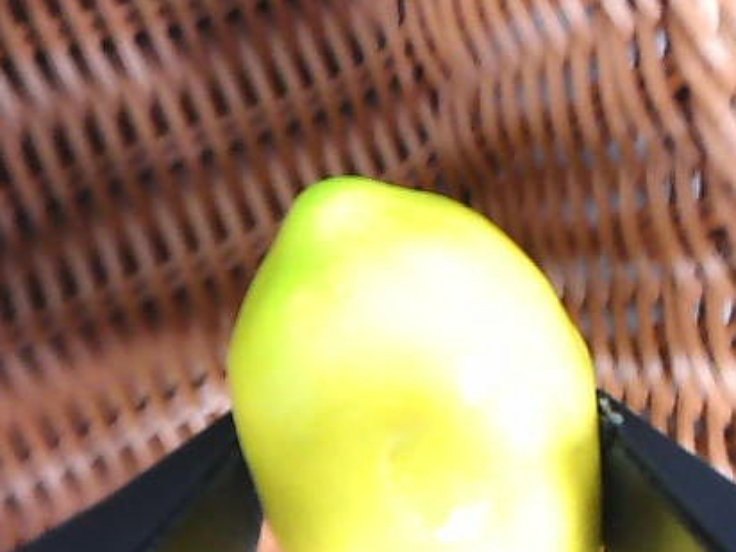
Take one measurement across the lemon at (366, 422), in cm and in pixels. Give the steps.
True span ≈ 4.9 cm
Endpoints: (238, 433), (596, 405)
Span in pixels = sqrt((596 - 238)^2 + (433 - 405)^2) = 359 px
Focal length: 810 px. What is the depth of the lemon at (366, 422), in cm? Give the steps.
Depth = focal length * true span / span in pixels = 810 * 4.9 / 359 = 11.1 cm
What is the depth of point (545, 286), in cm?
11.7
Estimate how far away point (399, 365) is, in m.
0.101
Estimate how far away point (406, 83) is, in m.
0.156
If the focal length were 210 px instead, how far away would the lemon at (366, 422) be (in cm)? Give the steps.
Depth = focal length * true span / span in pixels = 210 * 4.9 / 359 = 2.9 cm
